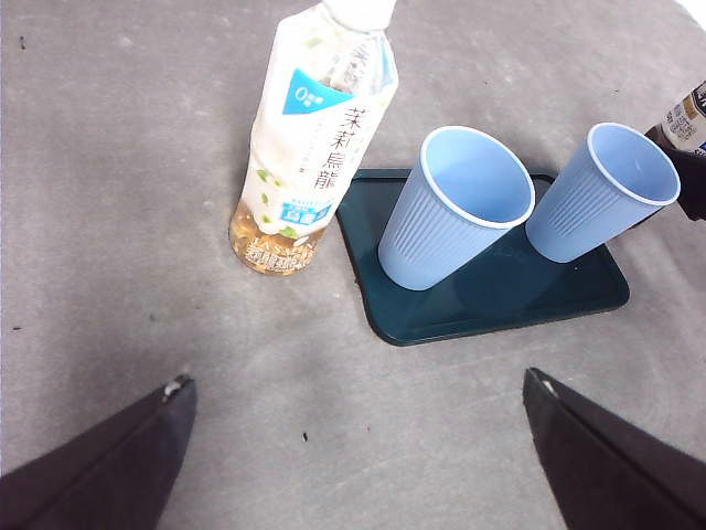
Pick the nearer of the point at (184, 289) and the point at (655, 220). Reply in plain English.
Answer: That's the point at (184, 289).
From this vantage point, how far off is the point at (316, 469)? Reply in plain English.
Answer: It's 30.5 cm away.
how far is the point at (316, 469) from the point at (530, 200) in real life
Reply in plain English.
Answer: Close to 21.6 cm.
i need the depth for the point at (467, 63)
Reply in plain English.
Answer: About 59.2 cm from the camera.
